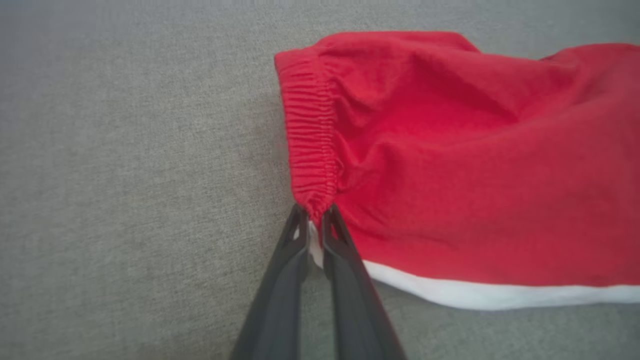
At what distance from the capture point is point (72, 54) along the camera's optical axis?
16.6 cm

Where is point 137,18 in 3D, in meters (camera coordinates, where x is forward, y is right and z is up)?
(0.191, -0.149, 0.139)

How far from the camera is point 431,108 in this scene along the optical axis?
0.132 m

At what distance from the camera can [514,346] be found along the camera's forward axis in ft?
0.387

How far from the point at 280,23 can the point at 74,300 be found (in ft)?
0.738

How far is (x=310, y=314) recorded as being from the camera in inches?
4.36

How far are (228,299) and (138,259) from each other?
47mm

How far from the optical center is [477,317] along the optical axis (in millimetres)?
121

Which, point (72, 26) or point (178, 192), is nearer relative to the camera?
point (178, 192)

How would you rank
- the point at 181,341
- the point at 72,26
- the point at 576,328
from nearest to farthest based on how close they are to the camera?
the point at 181,341 → the point at 576,328 → the point at 72,26

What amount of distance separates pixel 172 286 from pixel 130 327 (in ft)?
0.073

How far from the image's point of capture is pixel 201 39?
0.182 m

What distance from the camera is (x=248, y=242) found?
0.396 feet

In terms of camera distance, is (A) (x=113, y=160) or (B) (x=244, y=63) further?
(B) (x=244, y=63)

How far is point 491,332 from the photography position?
119 mm

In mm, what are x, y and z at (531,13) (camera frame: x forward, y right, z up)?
(266, 243, 202)

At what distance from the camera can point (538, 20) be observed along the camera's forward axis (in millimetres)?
260

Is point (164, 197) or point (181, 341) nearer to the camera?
point (181, 341)

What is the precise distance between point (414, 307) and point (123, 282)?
137 millimetres

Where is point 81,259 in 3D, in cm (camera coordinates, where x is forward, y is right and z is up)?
(10.9, -11.2, -3.3)

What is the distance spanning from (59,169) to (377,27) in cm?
24.5

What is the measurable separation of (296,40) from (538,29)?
0.869ft

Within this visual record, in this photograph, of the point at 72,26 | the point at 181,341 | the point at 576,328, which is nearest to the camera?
the point at 181,341
